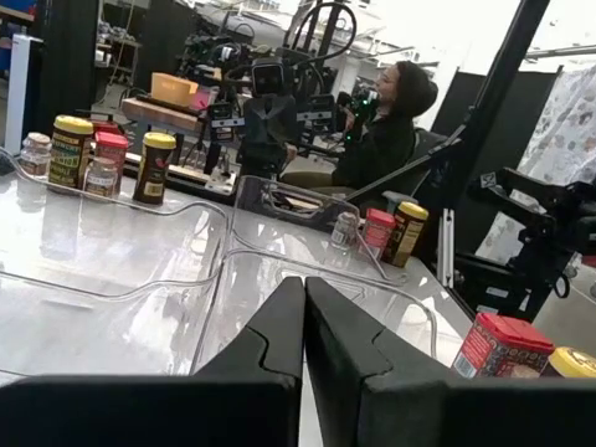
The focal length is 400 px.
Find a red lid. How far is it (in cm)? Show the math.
Pixel: (513, 330)
Edge pixels: (479, 323), (550, 341)
Size in the image = √((550 - 479)² + (341 - 323)²) = 73 px
Actual size ≈ 7.0 cm
Depth = focal length · actual size / size in the image = 400 · 7.0 / 73 = 38.4 cm
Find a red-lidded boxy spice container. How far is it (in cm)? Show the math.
Pixel: (379, 227)
Edge pixels: (370, 249), (383, 212)
Size in the image = √((383 - 370)² + (249 - 212)²) = 39 px
Actual size ≈ 6.7 cm
Depth = focal length · actual size / size in the image = 400 · 6.7 / 39 = 68.7 cm
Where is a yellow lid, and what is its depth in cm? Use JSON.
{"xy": [571, 361], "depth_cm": 29.8}
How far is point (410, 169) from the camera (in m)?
0.786
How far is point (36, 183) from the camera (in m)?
0.603
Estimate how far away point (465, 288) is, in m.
0.851
